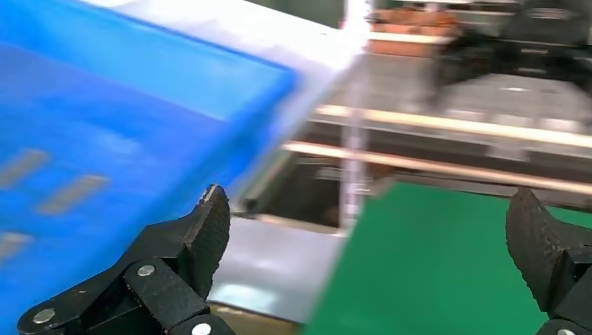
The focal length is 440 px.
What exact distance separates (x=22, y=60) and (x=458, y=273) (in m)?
0.611

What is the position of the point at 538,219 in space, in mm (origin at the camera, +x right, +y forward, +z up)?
(76, 127, -16)

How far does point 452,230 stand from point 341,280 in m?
0.223

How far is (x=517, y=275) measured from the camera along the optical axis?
62.7 centimetres

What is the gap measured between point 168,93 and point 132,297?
364mm

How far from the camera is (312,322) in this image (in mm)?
590

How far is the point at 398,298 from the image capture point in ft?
2.004

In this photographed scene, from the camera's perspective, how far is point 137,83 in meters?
0.456

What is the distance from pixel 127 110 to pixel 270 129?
13.9cm

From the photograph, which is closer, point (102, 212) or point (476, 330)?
point (102, 212)

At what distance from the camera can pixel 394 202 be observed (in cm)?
79.9

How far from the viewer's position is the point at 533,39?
294 mm

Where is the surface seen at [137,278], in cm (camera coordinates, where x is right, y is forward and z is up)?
(-3.8, 10.9, -2.7)

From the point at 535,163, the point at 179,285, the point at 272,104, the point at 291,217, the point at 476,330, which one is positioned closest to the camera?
the point at 179,285

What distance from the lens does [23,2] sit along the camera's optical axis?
0.473m

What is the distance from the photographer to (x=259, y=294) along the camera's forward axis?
2.686 ft

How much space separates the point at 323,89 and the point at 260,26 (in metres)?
0.226

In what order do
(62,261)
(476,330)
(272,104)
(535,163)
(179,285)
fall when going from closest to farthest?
(179,285) → (62,261) → (272,104) → (476,330) → (535,163)

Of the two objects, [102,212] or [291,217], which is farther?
[291,217]

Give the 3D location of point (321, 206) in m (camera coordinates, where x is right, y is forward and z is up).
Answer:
(0.095, 1.559, -0.140)

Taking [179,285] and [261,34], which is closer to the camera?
[179,285]

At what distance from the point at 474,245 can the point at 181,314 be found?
68.2 centimetres

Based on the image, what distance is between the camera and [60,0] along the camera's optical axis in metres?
0.456
